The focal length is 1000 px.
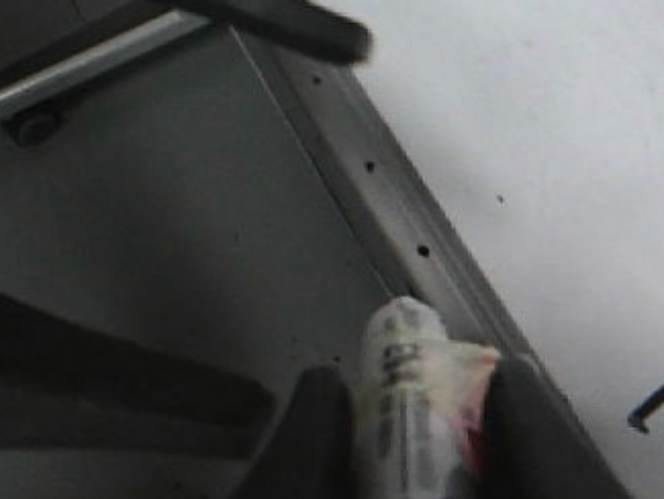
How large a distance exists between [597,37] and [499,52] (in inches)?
1.14

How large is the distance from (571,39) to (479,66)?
28mm

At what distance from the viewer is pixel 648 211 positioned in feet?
0.75

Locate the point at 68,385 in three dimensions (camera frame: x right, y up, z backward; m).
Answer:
(-0.037, -0.019, -0.149)

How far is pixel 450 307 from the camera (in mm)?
267

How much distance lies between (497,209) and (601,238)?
0.103ft

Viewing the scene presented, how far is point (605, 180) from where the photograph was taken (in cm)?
23.6

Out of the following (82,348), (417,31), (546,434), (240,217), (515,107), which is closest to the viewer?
(546,434)

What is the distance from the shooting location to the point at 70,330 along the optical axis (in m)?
0.15

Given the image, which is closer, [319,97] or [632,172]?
[632,172]

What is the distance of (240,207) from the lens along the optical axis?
1.21m

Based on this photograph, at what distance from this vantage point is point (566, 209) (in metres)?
0.24

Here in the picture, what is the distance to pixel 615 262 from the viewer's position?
23.6cm

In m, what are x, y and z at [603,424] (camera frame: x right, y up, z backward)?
(0.066, -0.042, -0.241)

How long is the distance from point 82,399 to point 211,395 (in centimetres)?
2.0

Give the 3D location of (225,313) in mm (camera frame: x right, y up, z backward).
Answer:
(-120, -72, -1163)

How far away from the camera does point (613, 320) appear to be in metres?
0.24

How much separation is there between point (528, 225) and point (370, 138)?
0.06m

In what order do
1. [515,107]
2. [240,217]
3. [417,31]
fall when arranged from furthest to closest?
[240,217]
[417,31]
[515,107]

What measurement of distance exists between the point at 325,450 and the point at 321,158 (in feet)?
0.70

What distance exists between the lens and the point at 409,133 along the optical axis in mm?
278

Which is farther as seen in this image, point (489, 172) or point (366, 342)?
point (489, 172)

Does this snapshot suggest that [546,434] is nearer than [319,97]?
Yes
